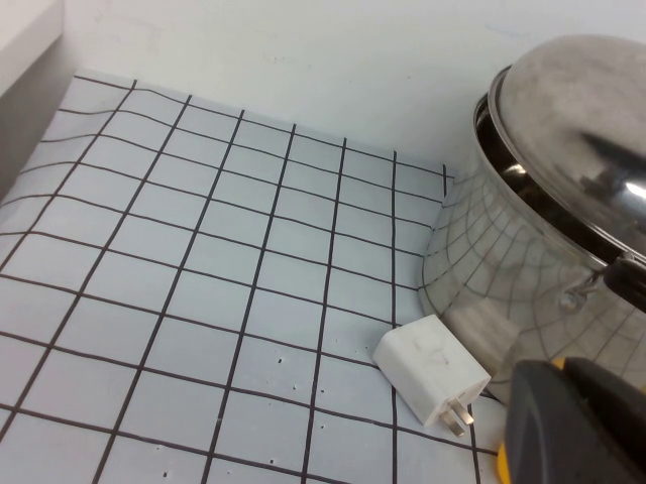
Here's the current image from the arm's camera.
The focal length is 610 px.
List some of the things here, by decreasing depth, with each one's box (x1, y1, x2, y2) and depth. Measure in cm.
white power adapter: [373, 316, 491, 437], 35.1 cm
stainless steel pot: [420, 36, 646, 401], 32.3 cm

